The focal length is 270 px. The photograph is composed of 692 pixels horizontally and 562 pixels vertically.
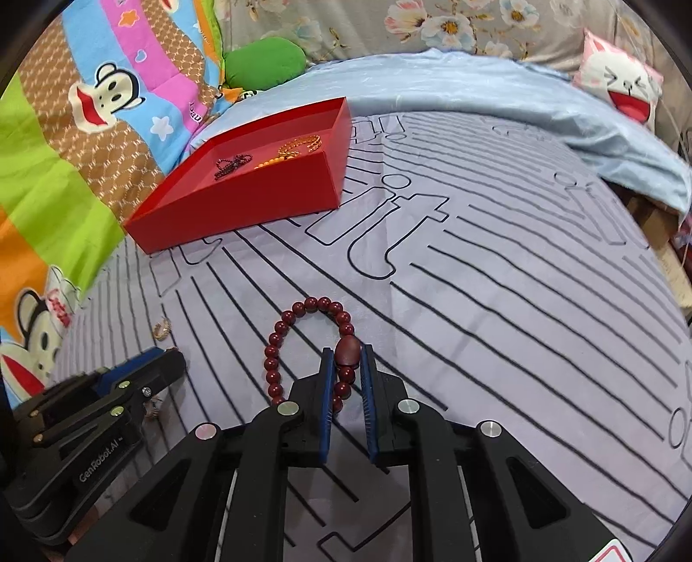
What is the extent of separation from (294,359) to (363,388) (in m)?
0.057

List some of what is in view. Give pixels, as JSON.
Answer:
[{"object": "bracelet", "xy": [273, 351]}]

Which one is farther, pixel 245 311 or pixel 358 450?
pixel 245 311

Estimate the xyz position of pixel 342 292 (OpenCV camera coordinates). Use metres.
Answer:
(-0.003, 0.001, 0.155)

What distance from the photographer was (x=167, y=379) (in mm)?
124

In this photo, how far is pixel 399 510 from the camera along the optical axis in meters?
0.080

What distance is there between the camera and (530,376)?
0.325ft

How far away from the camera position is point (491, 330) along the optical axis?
0.119 metres

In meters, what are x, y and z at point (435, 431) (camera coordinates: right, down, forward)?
(0.023, 0.037, 0.061)

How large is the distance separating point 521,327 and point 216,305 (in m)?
0.189

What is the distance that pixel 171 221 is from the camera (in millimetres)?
208

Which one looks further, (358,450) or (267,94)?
(267,94)

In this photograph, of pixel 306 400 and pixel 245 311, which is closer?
pixel 306 400

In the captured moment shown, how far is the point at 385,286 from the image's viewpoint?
0.150 metres

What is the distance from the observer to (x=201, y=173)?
341 millimetres

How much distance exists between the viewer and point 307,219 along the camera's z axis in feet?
0.671

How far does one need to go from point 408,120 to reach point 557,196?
24.2 centimetres
